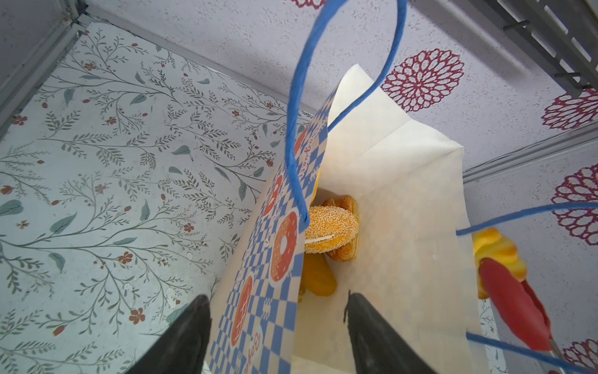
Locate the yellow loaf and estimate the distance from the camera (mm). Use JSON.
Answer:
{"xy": [498, 250], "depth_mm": 296}

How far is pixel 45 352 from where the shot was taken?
0.22 metres

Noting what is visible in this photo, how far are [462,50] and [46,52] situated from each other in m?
0.79

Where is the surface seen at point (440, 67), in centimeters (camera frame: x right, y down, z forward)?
(31.2, -25.0, 50.0)

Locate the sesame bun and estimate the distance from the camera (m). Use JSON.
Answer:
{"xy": [331, 230], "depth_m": 0.285}

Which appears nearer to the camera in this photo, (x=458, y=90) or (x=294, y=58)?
(x=294, y=58)

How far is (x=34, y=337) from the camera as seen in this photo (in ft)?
0.72

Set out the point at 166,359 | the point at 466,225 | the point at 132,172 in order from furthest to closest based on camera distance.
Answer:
the point at 132,172 > the point at 466,225 > the point at 166,359

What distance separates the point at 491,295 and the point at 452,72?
0.44 m

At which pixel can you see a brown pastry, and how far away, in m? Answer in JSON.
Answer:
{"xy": [348, 250], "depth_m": 0.323}

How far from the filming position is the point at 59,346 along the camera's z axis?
229 millimetres

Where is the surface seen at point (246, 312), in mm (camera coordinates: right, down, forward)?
(-42, 93, 166)

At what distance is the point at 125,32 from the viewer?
0.40m

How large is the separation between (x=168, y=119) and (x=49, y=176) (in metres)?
0.19

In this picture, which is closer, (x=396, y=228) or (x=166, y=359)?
(x=166, y=359)

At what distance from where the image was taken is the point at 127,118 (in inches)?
13.55

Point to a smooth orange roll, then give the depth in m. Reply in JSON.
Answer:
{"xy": [319, 276], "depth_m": 0.326}

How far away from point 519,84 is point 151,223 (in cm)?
81.0

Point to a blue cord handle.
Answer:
[291,130]

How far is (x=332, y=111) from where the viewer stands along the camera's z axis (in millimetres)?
214

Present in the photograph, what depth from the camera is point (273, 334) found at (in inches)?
4.51

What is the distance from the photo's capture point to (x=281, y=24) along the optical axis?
42.7 centimetres
